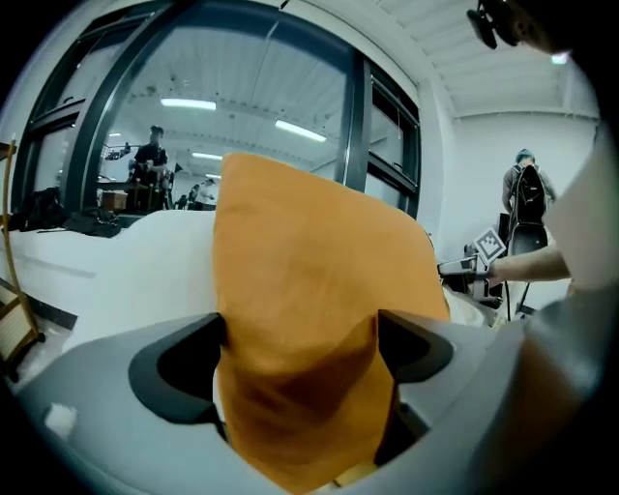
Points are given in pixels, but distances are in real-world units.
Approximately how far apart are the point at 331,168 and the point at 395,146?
3.146 m

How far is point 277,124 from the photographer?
7.867 ft

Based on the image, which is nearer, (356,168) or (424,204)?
(356,168)

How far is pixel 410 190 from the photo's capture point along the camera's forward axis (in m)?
1.250

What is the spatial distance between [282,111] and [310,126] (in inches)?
29.13

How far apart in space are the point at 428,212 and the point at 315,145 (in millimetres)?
3820

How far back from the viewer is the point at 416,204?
50.38 inches

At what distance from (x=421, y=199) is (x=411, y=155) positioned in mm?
517

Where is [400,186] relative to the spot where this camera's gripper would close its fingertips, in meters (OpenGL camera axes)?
(0.878, 0.626, -1.088)

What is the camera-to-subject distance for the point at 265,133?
3.373 m

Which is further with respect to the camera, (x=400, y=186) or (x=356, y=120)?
(x=400, y=186)

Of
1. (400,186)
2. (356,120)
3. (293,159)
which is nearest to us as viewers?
(356,120)

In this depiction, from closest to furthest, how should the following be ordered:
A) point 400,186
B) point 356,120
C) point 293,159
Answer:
point 356,120, point 400,186, point 293,159

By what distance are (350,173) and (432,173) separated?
101.7cm

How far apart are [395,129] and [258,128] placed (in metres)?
3.391

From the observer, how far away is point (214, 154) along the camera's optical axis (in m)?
4.229

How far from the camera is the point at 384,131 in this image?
240.6 cm

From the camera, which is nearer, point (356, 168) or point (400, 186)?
point (356, 168)

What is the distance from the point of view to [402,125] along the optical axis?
1.164 meters

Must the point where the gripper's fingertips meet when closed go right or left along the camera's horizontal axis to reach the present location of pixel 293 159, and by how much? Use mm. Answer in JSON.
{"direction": "left", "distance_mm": 514}

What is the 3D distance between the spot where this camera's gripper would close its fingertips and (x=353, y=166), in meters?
1.001

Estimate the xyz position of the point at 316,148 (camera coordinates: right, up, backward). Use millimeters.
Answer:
(271, 2975, -3952)

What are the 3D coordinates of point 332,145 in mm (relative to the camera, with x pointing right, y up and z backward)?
(680, 2815, -3580)

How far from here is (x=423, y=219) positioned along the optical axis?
1.225 metres

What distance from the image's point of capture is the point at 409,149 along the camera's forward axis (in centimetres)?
124.9

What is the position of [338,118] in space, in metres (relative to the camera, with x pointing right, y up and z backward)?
(0.635, 2.691, -2.462)
